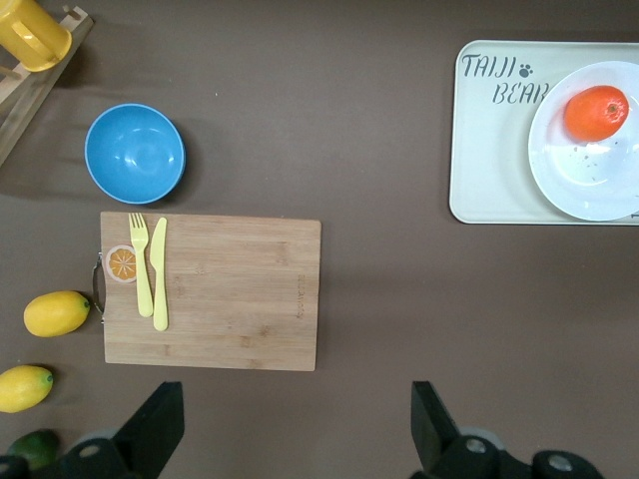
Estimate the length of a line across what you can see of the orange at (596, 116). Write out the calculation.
Actual span ≈ 7.6 cm
Edges: (596, 86), (596, 141)
Apparent span = 141 - 86 = 55 px
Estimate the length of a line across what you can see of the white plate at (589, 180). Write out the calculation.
Actual span ≈ 22.2 cm
Edges: (583, 68), (583, 219)
Apparent span = 219 - 68 = 151 px
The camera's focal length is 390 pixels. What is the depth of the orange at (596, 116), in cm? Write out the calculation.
Distance from the camera = focal length × actual span / apparent span = 390 × 7.6 / 55 = 53.9 cm
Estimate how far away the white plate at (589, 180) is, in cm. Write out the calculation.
Distance from the camera = focal length × actual span / apparent span = 390 × 22.2 / 151 = 57.3 cm
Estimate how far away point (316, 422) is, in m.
0.630
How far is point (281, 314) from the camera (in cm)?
59.6
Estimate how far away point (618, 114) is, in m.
0.528
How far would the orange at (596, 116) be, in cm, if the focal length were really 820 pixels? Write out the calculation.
Distance from the camera = focal length × actual span / apparent span = 820 × 7.6 / 55 = 113.3 cm
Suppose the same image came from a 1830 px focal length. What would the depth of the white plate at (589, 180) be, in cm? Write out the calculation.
Distance from the camera = focal length × actual span / apparent span = 1830 × 22.2 / 151 = 269.0 cm
